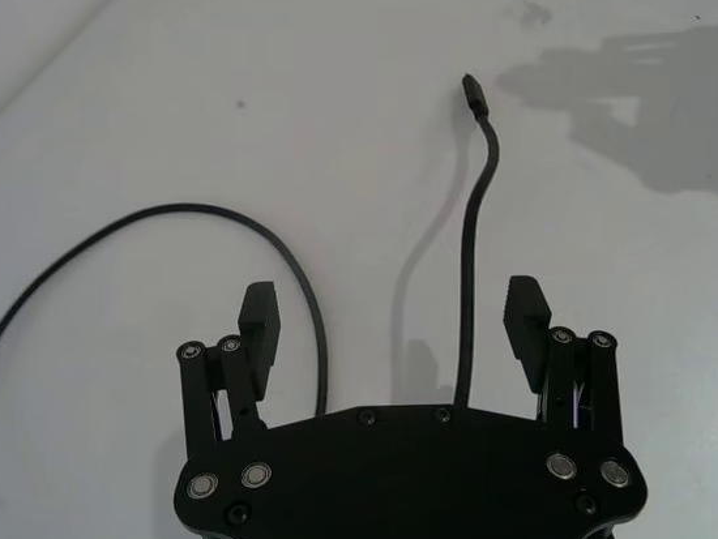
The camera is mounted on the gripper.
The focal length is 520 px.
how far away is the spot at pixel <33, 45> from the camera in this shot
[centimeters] Approximately 36.2 centimeters
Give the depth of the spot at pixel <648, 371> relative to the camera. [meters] Approximately 0.221 meters
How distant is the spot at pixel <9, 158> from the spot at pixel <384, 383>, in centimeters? Approximately 31.3 centimeters
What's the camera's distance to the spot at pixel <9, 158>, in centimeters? Approximately 36.5 centimeters
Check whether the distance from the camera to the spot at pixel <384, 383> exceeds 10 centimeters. Yep
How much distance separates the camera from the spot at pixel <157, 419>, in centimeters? Approximately 26.3 centimeters
